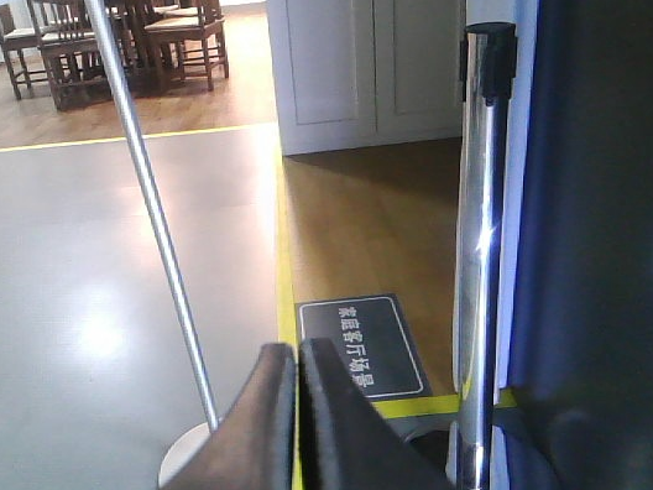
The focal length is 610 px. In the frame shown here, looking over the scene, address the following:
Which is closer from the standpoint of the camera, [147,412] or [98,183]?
[147,412]

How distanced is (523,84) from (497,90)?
0.655 feet

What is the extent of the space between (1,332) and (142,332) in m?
0.44

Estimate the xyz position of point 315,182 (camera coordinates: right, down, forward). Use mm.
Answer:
(-46, -266, 2586)

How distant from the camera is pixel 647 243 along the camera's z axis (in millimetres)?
794

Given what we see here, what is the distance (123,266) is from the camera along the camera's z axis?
2.06m

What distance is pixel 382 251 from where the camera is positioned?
6.651 feet

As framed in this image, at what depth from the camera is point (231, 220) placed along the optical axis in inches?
91.74

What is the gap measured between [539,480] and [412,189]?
1.43 metres

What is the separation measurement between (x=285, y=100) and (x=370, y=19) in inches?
20.40

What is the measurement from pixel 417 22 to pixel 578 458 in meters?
2.12

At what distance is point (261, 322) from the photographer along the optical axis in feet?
5.63

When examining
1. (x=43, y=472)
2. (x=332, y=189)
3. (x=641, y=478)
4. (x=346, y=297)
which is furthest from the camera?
(x=332, y=189)

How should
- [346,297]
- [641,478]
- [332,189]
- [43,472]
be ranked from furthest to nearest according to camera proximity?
1. [332,189]
2. [346,297]
3. [43,472]
4. [641,478]

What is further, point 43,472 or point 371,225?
point 371,225

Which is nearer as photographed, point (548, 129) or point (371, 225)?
point (548, 129)

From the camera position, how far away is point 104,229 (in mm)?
2347

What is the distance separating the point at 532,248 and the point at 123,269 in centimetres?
142.1

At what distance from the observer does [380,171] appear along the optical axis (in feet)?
8.66

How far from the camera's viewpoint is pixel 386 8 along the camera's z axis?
2.65 m

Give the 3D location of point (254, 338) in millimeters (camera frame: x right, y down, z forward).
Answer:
(-197, 253, 1653)

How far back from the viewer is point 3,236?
2354 mm

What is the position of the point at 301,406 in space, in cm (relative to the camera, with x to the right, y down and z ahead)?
(-0.4, 2.7, 10.2)
